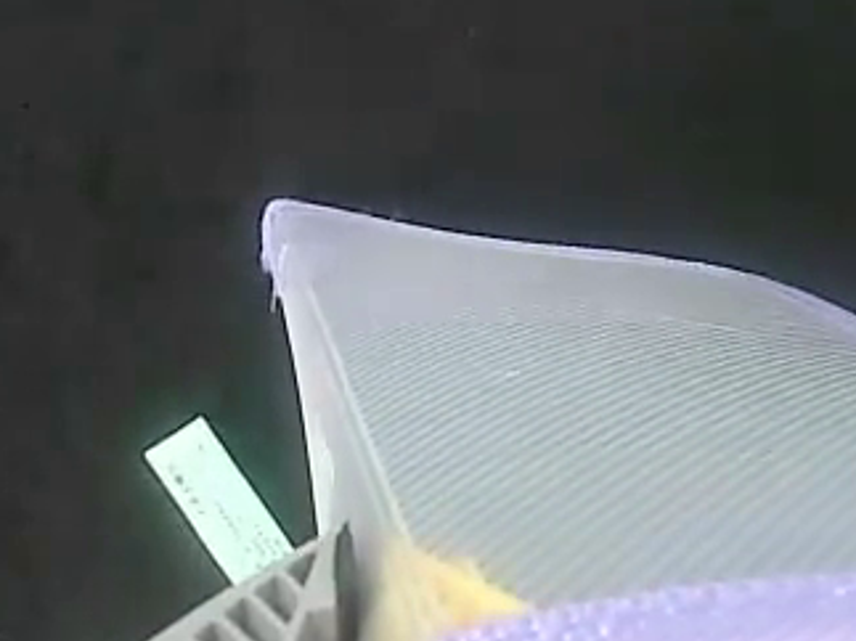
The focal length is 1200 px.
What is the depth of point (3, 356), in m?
0.293
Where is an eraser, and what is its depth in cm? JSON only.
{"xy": [218, 499], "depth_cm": 29.6}
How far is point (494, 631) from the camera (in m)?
0.102
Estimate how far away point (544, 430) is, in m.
0.199
